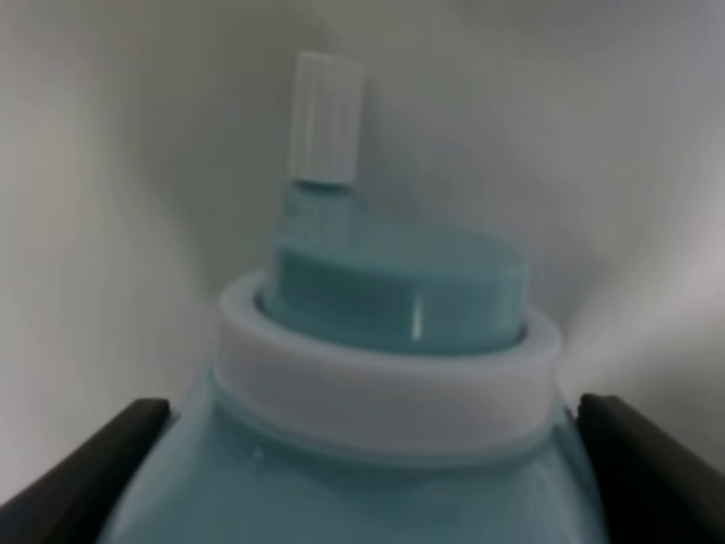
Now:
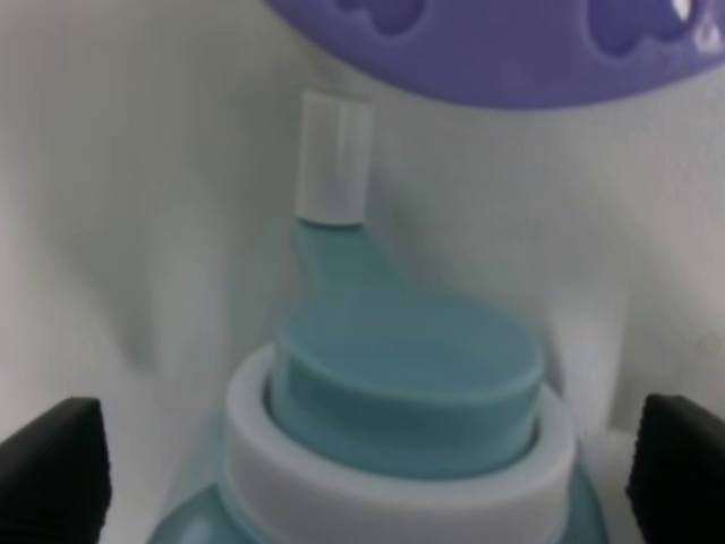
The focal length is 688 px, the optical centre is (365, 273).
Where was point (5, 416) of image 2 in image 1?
[93, 312]
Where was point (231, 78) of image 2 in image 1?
out of view
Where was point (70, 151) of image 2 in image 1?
[171, 53]
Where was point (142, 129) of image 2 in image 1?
[242, 33]
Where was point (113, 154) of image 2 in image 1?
[213, 57]
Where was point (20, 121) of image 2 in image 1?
[125, 23]
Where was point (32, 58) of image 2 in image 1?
out of view
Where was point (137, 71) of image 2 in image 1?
out of view
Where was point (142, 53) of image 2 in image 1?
out of view
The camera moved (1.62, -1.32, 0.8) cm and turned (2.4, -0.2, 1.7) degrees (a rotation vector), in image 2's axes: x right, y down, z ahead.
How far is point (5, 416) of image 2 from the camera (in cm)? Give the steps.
In image 1: (93, 312)
Lens distortion: small
With the camera's turn undone = (93, 312) rotated by (-2.4, 0.2, -1.7) degrees = (97, 349)
Shift in x = 97 − 5 = 92 px
Pixels from centre = 97 − 365 = -268 px
Depth = (focal length × move right − pixels from centre × move ahead) ÷ shift = (688 × 1.62 − (-268) × 0.8) ÷ 92 = (1114.56 − (-214.4)) ÷ 92 = 1328.96 ÷ 92 = 14.4 cm
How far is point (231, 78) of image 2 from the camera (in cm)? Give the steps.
In image 1: out of view, so can't triangulate
Estimated depth ≈ 12.1 cm
